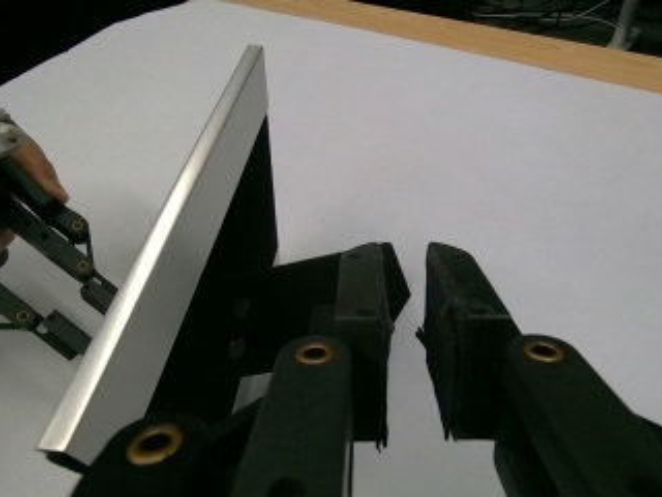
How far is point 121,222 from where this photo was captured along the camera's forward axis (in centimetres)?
37.0

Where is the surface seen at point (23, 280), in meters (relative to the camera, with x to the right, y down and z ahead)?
(-0.225, 0.024, 0.348)

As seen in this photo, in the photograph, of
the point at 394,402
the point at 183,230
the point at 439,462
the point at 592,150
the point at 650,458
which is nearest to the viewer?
the point at 650,458

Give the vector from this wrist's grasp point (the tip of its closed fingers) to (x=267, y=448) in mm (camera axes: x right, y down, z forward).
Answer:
(-25, 17, -58)

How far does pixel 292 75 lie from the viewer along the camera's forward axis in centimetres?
46.9

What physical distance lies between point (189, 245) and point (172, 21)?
57.2 centimetres

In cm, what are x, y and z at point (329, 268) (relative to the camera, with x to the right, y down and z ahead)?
(0.0, 0.9, 19.8)

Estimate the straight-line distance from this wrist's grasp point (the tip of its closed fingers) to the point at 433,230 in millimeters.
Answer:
206

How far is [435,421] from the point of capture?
230 millimetres

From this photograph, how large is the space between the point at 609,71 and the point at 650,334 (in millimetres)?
301

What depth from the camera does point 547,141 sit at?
345 millimetres

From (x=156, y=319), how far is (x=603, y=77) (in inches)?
18.13

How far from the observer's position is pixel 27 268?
35.5 cm

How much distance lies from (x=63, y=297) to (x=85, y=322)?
0.034 metres

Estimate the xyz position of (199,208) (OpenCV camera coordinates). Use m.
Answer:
(-0.041, -0.013, 0.144)

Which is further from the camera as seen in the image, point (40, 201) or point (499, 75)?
point (499, 75)

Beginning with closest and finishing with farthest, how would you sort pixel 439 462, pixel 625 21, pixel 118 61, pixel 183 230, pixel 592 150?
pixel 183 230 < pixel 439 462 < pixel 592 150 < pixel 118 61 < pixel 625 21

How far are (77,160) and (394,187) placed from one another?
298mm

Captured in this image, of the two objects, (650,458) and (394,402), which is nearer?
(650,458)

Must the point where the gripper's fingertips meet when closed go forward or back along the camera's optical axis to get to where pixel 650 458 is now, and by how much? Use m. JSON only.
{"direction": "back", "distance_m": 0.064}

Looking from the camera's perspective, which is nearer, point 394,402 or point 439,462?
point 439,462

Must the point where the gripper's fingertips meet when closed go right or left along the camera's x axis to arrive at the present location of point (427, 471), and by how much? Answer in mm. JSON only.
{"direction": "right", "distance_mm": 30}

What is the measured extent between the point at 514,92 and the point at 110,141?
0.380m

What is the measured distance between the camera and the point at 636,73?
409 millimetres

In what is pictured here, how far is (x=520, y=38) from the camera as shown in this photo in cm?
48.1

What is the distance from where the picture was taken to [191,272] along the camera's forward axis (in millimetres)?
128

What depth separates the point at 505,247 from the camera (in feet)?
0.950
